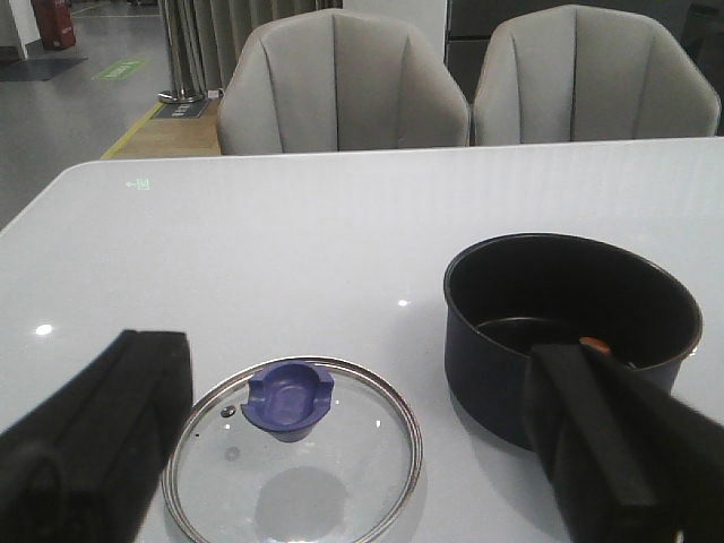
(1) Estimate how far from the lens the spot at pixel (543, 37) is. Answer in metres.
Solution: ~1.153 metres
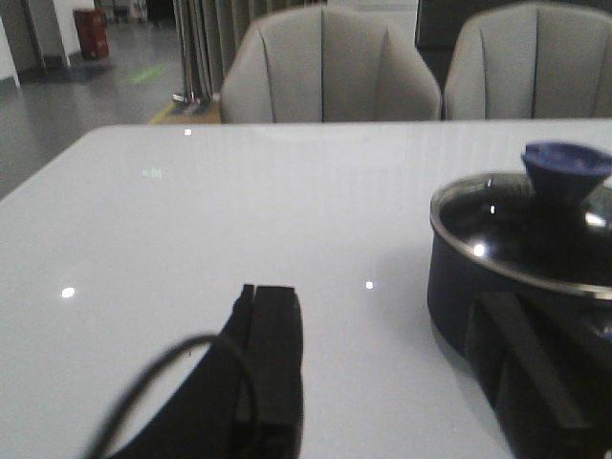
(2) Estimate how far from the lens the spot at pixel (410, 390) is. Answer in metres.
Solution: ~0.320 metres
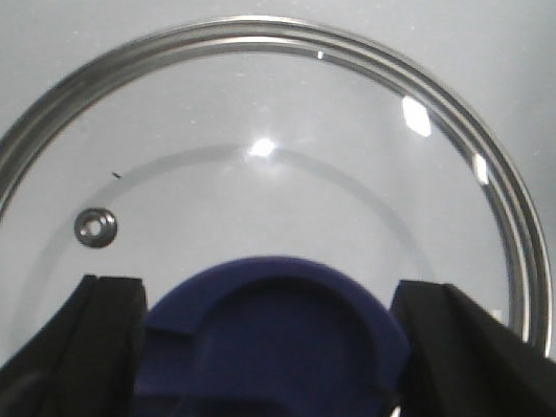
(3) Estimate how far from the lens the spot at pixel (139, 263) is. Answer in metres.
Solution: ~0.199 metres
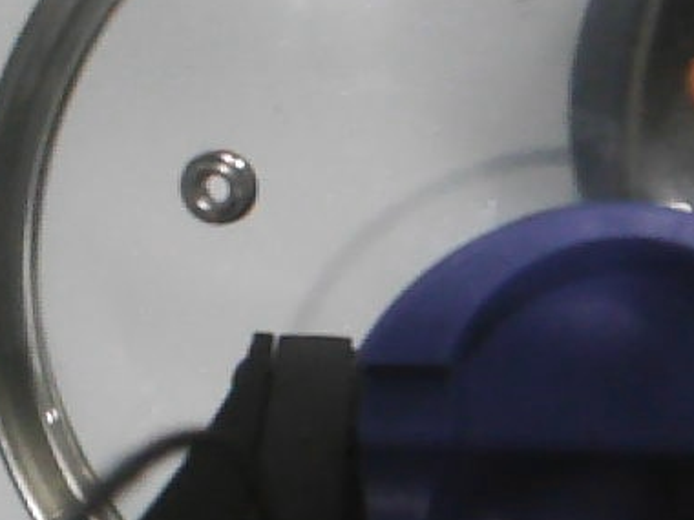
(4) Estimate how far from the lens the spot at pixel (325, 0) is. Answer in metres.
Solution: ~0.253 metres
